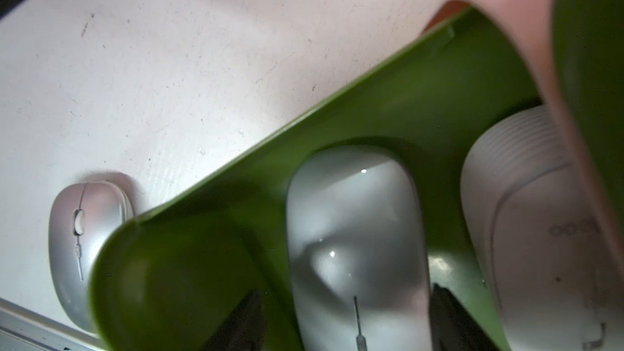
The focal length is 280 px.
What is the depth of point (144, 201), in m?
0.207
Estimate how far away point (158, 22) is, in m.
0.192
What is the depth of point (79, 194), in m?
0.192
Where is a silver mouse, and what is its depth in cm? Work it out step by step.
Position in the image: (92, 207)
Edge pixels: (61, 304), (101, 181)
Span in the image = sqrt((101 - 61)**2 + (304 - 181)**2) = 129 px
Physical span ~ 8.9 cm
Distance = focal length * physical span / span in the image = 280 * 8.9 / 129 = 19.3 cm
